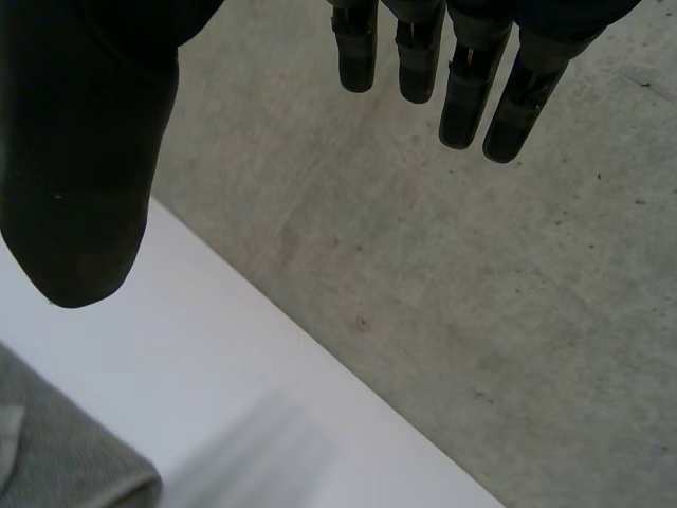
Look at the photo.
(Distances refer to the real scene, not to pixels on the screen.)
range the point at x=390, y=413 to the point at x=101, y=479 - 44.7 cm
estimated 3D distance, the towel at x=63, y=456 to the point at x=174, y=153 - 59.5 cm
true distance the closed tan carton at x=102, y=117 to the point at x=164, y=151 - Not in frame
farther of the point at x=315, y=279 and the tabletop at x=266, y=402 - The point at x=315, y=279
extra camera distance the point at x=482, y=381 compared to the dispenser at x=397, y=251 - No dispenser in this image
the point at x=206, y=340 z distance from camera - 53.8 cm
